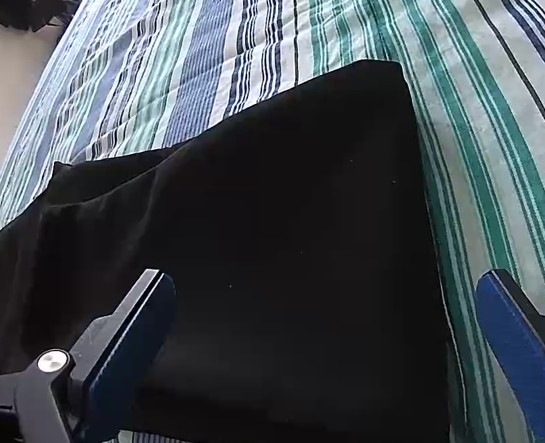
What is the depth value of the point at (150, 9) in cm? Roughly is fine.
=> 55
Give me the range from the camera to the point at (176, 165). Use cm. Roughly is fine.
=> 24
Less than 130 centimetres between the lens and the point at (12, 31)?
=> Nope
I'm wondering how far the point at (12, 31) is from the point at (176, 165). Use cm. Roughly is fine.
=> 278
Let me check the distance from the point at (98, 15) to the point at (150, 9). Use cm. Roughly is fine.
=> 38
What's the camera's distance to the point at (117, 352) in cm? Roughly is fine.
=> 9
The point at (90, 382) — depth in cm? Roughly is fine.
=> 7
Depth of the point at (98, 15) from the viewer in cm? Roughly is fine.
=> 82
